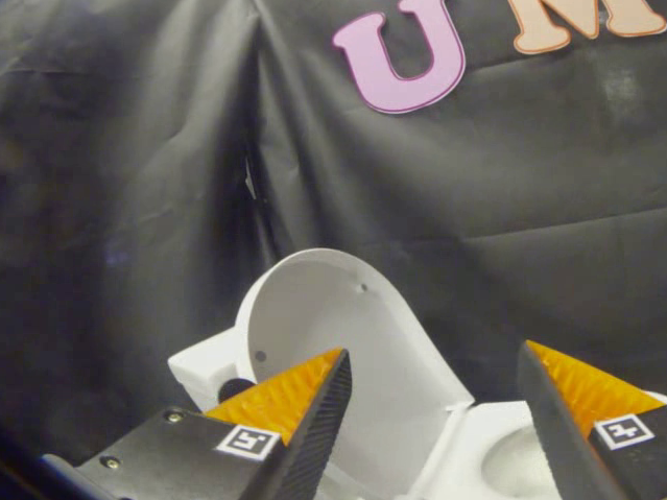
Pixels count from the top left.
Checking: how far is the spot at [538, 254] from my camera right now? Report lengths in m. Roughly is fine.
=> 0.57 meters.
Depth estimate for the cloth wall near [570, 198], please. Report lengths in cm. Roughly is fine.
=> 51 centimeters.
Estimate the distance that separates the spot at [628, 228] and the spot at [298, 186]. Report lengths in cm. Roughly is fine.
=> 72 centimeters.
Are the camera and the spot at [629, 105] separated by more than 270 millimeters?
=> Yes.
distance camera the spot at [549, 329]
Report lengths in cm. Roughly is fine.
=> 59 centimeters.
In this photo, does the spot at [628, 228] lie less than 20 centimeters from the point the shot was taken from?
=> No.
